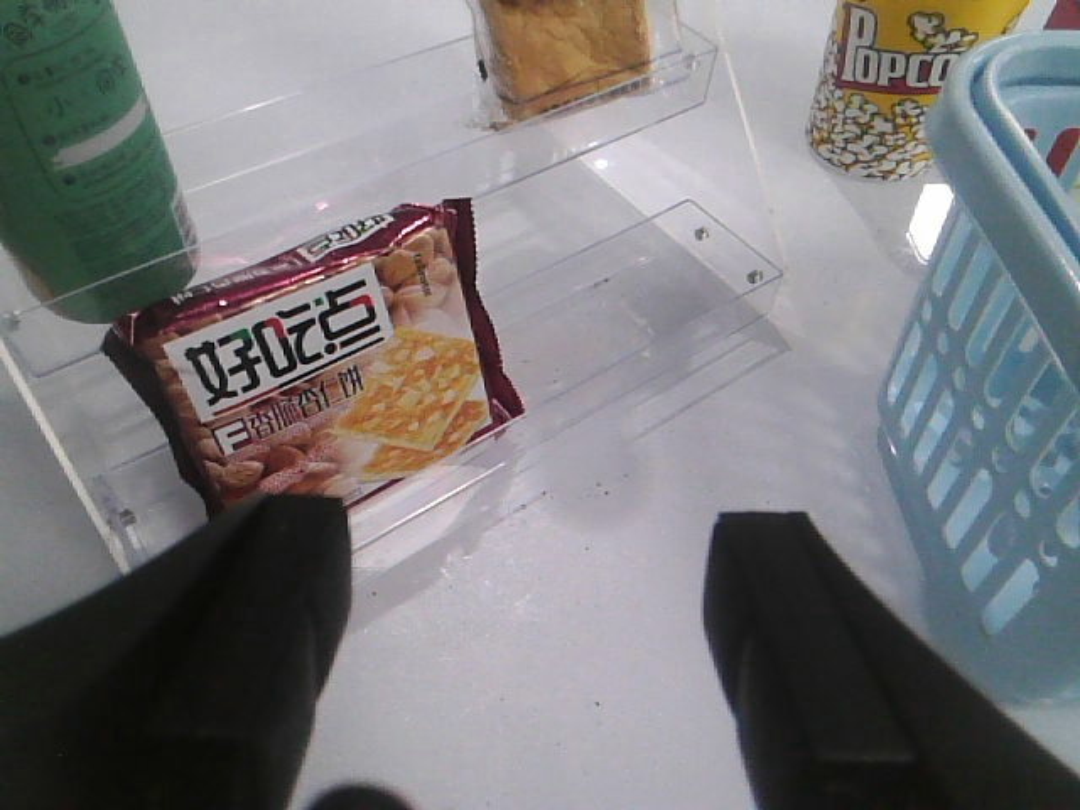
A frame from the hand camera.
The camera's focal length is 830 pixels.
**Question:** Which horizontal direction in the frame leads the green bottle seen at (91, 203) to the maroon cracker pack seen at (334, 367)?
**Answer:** right

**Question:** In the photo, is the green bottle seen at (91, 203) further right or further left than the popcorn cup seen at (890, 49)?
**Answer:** left

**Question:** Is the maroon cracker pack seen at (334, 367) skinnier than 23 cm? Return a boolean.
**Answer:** true

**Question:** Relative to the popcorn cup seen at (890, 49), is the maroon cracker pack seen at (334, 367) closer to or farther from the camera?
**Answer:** closer

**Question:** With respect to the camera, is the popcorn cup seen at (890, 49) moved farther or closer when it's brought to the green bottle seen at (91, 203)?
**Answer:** closer

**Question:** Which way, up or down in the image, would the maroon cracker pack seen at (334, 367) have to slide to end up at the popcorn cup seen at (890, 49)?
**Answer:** up

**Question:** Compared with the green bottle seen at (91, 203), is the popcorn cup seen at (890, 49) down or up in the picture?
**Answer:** up

